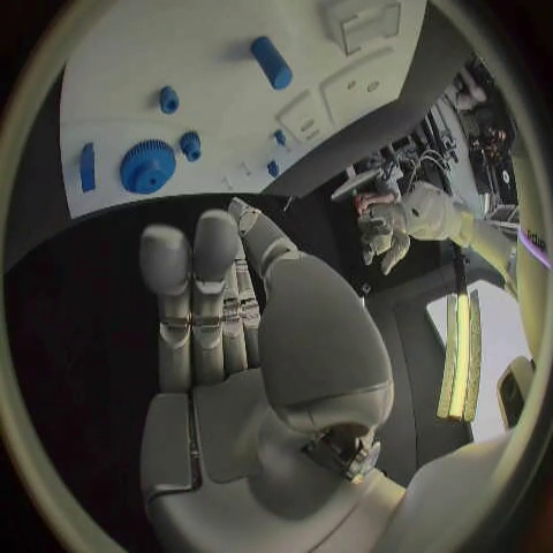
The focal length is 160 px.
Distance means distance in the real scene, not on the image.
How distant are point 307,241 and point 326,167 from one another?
3.324 ft

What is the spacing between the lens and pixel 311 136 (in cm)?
23.0

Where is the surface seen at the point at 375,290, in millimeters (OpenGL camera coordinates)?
(1892, -215, -2498)

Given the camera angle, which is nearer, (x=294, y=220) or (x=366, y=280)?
(x=294, y=220)

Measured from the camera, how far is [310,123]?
0.193 meters

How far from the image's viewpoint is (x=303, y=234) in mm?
1421

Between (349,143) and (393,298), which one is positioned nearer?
(349,143)

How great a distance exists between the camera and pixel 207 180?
216 millimetres

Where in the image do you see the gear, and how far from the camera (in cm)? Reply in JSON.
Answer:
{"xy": [146, 165], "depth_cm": 10.5}

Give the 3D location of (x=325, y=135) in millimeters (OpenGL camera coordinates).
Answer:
(104, 224, -248)

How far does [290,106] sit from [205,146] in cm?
11.3

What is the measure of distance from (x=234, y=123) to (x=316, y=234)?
1.692 meters

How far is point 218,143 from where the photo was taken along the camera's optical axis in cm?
15.8

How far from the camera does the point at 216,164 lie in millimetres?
193

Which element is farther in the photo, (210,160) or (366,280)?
(366,280)

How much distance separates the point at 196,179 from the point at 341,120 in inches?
10.51

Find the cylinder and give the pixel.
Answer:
(272, 61)

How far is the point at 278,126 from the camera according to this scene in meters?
0.182

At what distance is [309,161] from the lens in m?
0.351
